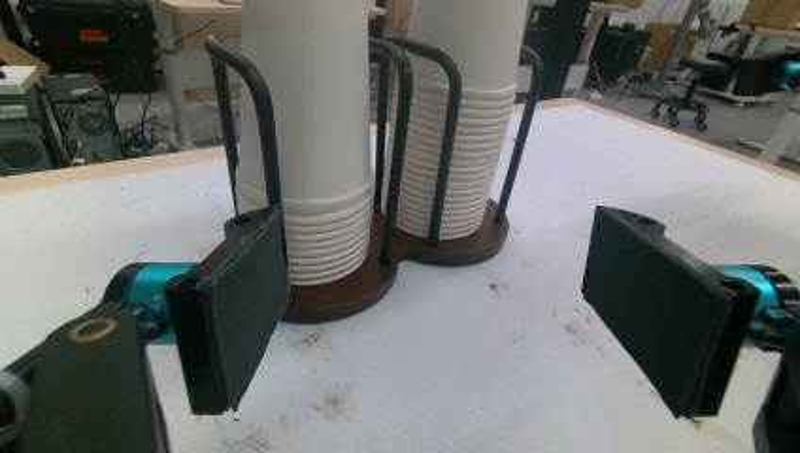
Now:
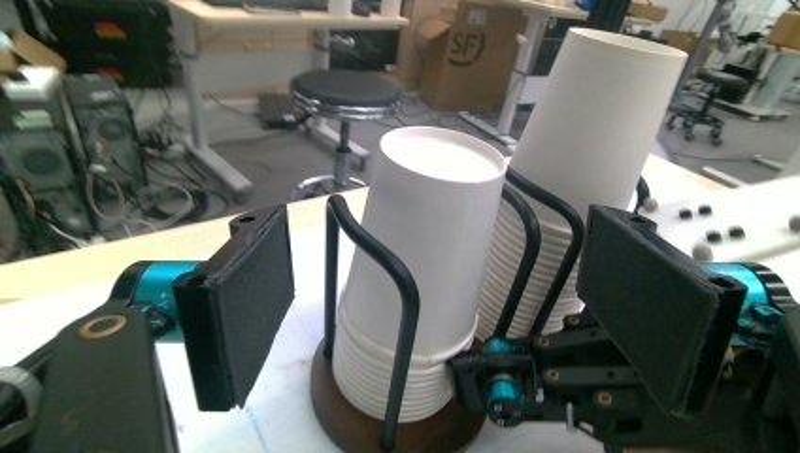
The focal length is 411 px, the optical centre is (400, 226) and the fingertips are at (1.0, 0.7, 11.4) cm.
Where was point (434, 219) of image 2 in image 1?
[289, 38]
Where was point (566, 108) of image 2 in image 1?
out of view
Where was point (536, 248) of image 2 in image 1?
[409, 94]
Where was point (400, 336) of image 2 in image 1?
[263, 162]
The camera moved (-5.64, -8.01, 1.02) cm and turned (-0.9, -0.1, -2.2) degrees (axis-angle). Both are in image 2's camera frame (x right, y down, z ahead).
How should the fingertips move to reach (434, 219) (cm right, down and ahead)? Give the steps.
Same point in image 1: (289, 38)
Lens distortion: small
Without the rotation = (289, 38) rotated by (0.9, 0.1, 2.2) degrees = (296, 26)
Parallax in y = 26 - 219 = -193 px
Pixels from centre = 26 - 226 = -200 px
Depth = (focal length * move down - pixels from centre * move ahead) / parallax = (411 * (-8.01) - (-200) * 1.02) / (-193) = (-3292.11 - (-204)) / (-193) = -3088.11 / (-193) = 16.0 cm
Right of the camera = (x - centre x) * depth / focal length = (434 - 400) * 16.0 / 411 = 1.3 cm
Down from the camera = (y - centre y) * depth / focal length = (219 - 226) * 16.0 / 411 = -0.3 cm
Offset = (right, down, depth) - fingertips = (1.3, -0.3, 16.0) - (1.0, 0.7, 11.4) = (0.3, -1.0, 4.6) cm
Between the fingers? no
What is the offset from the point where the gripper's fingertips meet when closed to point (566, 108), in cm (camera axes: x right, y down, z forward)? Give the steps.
Same point in image 1: out of view, so can't triangulate
Depth by eye: about 19.5 cm
Right of the camera = (x - centre x) * depth / focal length = (566 - 400) * 19.5 / 411 = 7.9 cm
Down from the camera = (y - centre y) * depth / focal length = (108 - 226) * 19.5 / 411 = -5.6 cm
Offset = (right, down, depth) - fingertips = (7.9, -5.6, 19.5) - (1.0, 0.7, 11.4) = (6.9, -6.3, 8.1) cm
Between the fingers? no
